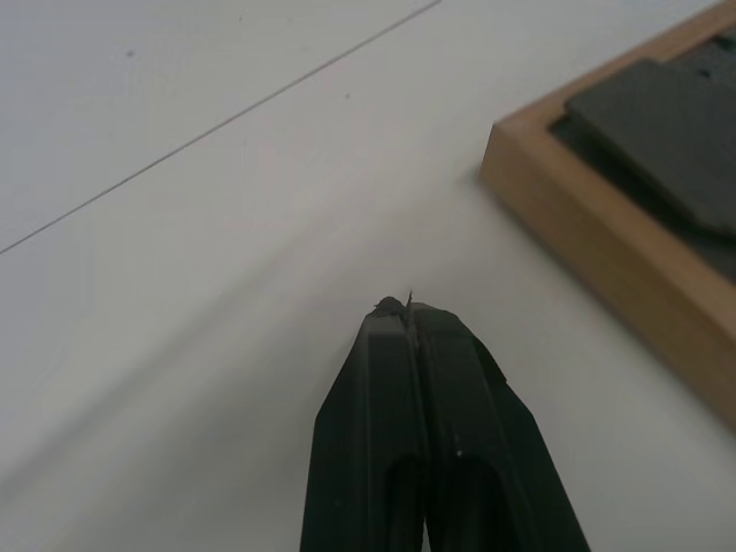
The direct distance between the surface at <360, 320> and the surface at <596, 280> works out to 5.4 centimetres.
The direct distance between the surface at <167, 169> and the surface at <234, 243> works out to 3.7 centimetres.
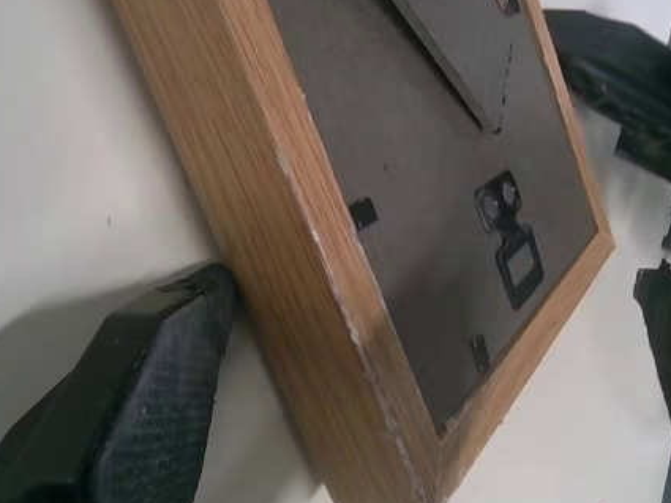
The direct distance between the surface at <21, 226> and the surface at <442, 276> works out to 6.7 centimetres.
The direct distance between the surface at <288, 207> and the surface at <218, 448> works out to 4.0 centimetres.
